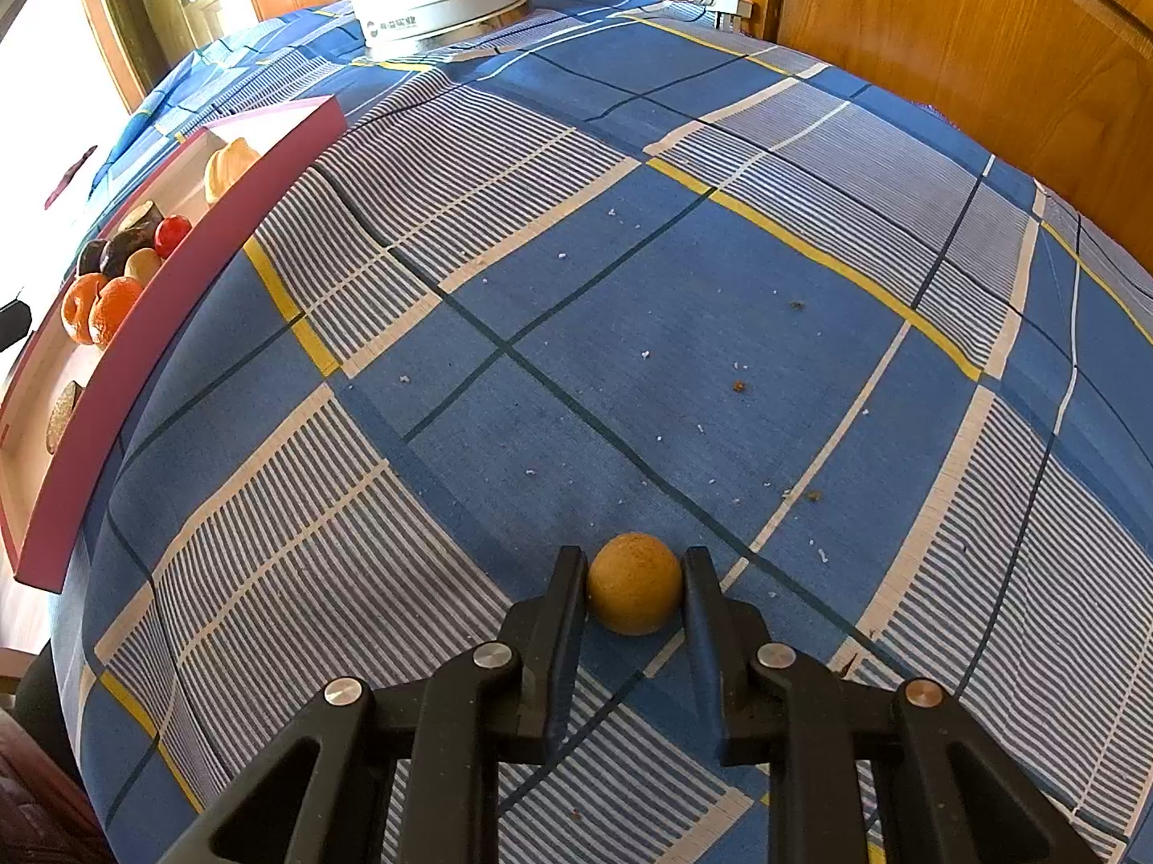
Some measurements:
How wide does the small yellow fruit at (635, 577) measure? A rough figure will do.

2 centimetres

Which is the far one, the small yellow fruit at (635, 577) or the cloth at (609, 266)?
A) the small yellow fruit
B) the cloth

B

